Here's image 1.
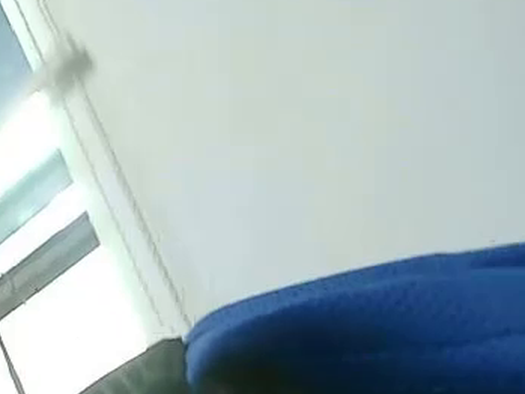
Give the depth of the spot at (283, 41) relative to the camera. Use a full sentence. From where the picture was taken, the spot at (283, 41) is about 620 mm away.
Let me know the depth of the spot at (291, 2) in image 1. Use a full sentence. The camera sees the spot at (291, 2) in image 1 at a depth of 621 mm.
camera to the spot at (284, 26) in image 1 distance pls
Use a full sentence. The camera is separated from the spot at (284, 26) in image 1 by 621 mm.
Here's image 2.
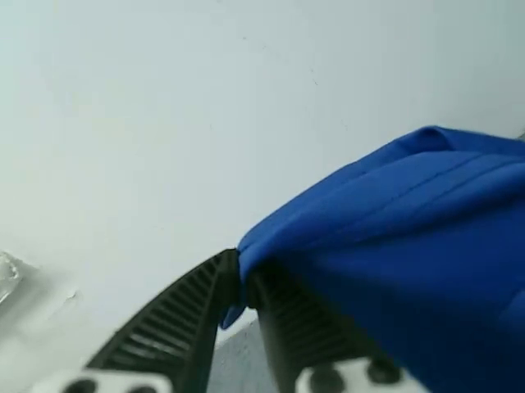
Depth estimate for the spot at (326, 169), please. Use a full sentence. The estimated depth of the spot at (326, 169) from the camera is 379 mm.
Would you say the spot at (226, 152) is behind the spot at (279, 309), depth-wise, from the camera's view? Yes.
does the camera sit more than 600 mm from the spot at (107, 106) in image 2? No.
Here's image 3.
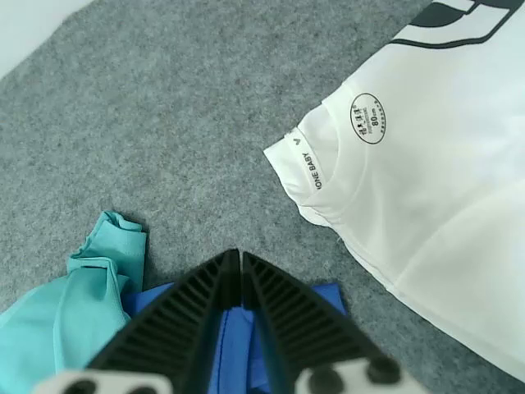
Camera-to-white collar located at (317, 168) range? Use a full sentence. Along the camera's viewing axis, the white collar located at (317, 168) is 231 mm out.
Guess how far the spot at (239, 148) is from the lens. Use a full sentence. The spot at (239, 148) appears at a camera distance of 288 mm.
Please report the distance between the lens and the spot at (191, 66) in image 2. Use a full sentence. The image puts the spot at (191, 66) in image 2 at a depth of 327 mm.
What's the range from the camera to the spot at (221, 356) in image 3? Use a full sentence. The camera is separated from the spot at (221, 356) in image 3 by 232 mm.
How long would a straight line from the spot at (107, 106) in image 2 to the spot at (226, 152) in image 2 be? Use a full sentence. A string stretched from the spot at (107, 106) in image 2 to the spot at (226, 152) in image 2 would measure 120 mm.
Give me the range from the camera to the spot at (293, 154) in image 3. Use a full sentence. Seen from the camera, the spot at (293, 154) in image 3 lies at a depth of 238 mm.
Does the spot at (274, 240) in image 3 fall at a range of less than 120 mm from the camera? No.
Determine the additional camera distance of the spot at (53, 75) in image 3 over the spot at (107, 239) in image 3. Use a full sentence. The distance from the camera to the spot at (53, 75) in image 3 minus the distance to the spot at (107, 239) in image 3 comes out to 83 mm.
